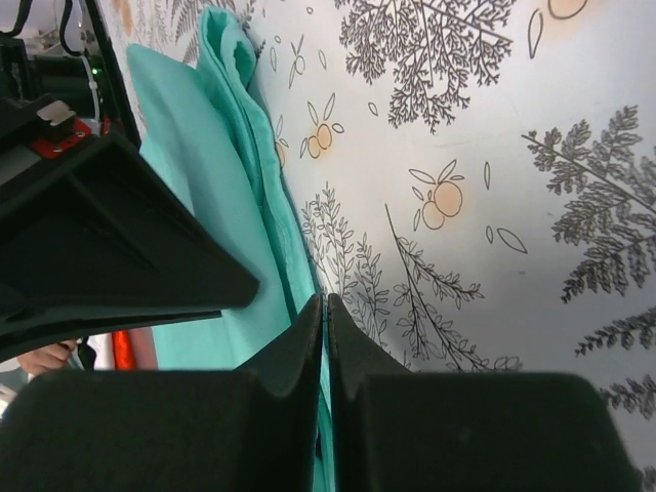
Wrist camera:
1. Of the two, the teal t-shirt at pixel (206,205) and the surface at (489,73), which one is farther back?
the teal t-shirt at pixel (206,205)
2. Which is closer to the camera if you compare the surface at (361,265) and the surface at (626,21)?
the surface at (626,21)
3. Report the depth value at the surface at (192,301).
145 mm
